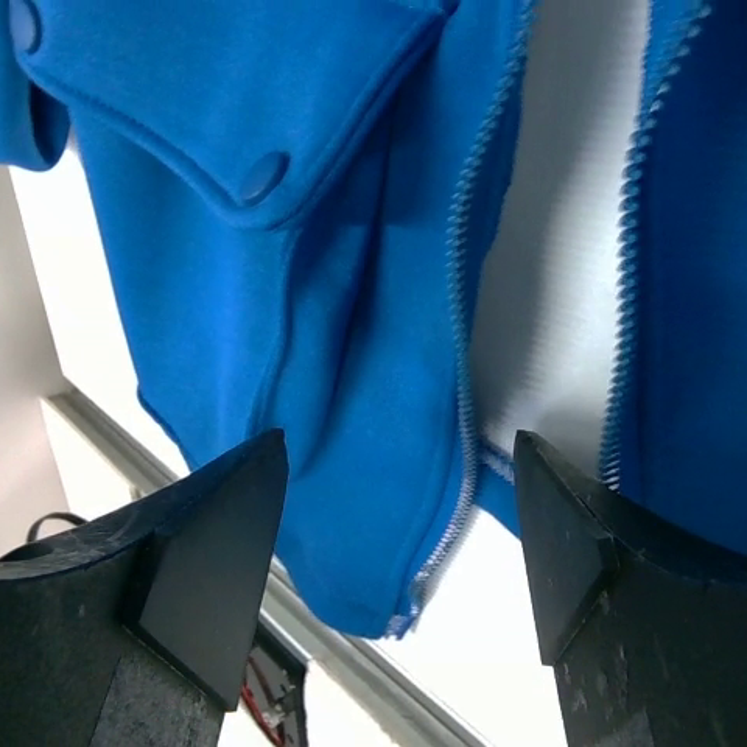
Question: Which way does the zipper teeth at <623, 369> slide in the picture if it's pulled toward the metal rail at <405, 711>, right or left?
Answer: Left.

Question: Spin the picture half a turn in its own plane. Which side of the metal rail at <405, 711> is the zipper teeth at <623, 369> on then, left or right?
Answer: Left.

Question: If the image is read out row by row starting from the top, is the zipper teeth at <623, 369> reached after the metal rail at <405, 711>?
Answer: No.

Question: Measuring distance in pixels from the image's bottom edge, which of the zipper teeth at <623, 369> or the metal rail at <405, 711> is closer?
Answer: The metal rail.

